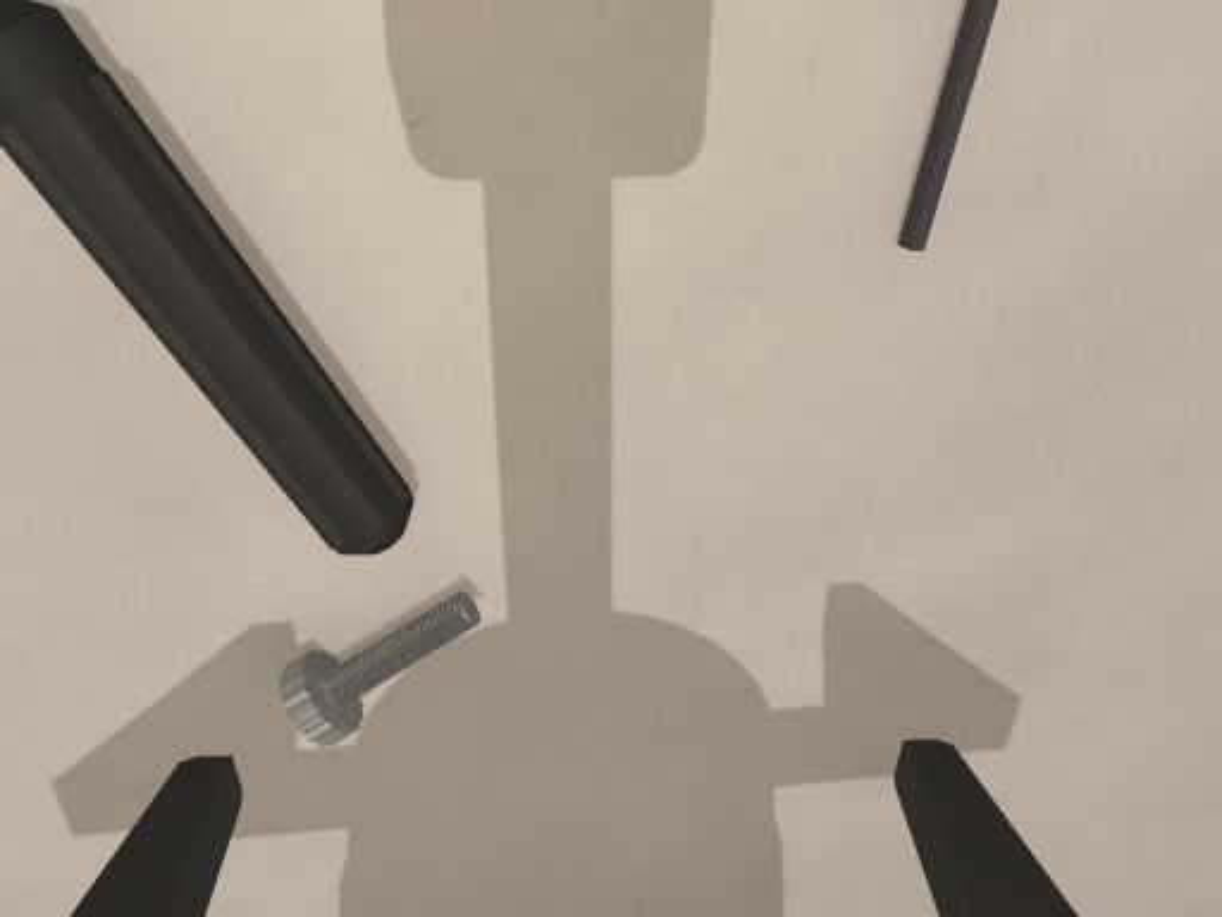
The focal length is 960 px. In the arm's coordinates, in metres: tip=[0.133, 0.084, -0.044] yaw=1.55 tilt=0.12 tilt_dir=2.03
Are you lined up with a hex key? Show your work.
Hex key: at (946, 122)
Where the gripper would land: (545, 588)
Offset right in the image: about 0.053 m
Offset up in the image: about 0.072 m
Image right, in the arm's axes = (cos(yaw), sin(yaw)) = (cos(1.55), sin(1.55)) = (0.021, 1.000)
Image up, in the arm's axes = (-sin(yaw), cos(yaw)) = (-1.000, 0.021)
Move = offset right * image right + offset up * image up = 0.053 * (0.021, 1.000) + 0.072 * (-1.000, 0.021) = (-0.071, 0.055) m
Target = tip + move = (0.133, 0.084) + (-0.071, 0.055) = (0.062, 0.139) m
Length of the move = sqrt((-0.071)^2 + 0.055^2) = 0.090 m
Lined up (within 0.02 m)? 0.090 >= 0.02, so no
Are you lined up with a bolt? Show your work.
Bolt: at (337, 688)
Where the gripper would land: (545, 588)
Offset right in the image: about -0.032 m
Offset up in the image: about -0.009 m
Image right, in the arm's axes = (cos(yaw), sin(yaw)) = (cos(1.55), sin(1.55)) = (0.021, 1.000)
Image up, in the arm's axes = (-sin(yaw), cos(yaw)) = (-1.000, 0.021)
Move = offset right * image right + offset up * image up = -0.032 * (0.021, 1.000) + (-0.009) * (-1.000, 0.021) = (0.008, -0.032) m
Target = tip + move = (0.133, 0.084) + (0.008, -0.032) = (0.141, 0.052) m
Length of the move = sqrt(0.008^2 + (-0.032)^2) = 0.033 m
Lined up (within 0.02 m)? 0.033 >= 0.02, so no
